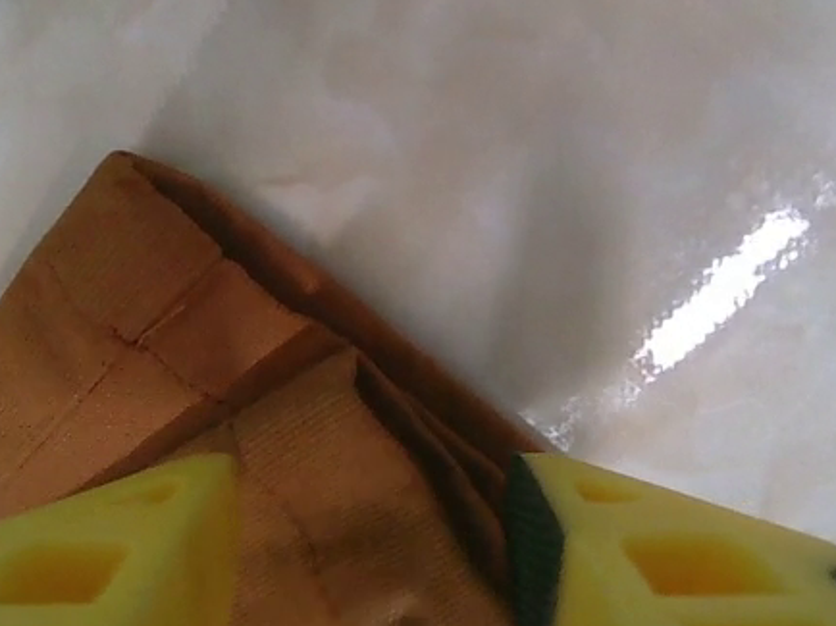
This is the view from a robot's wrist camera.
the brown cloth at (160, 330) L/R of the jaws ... Left.
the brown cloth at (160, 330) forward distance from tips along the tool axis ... 1.1 cm.
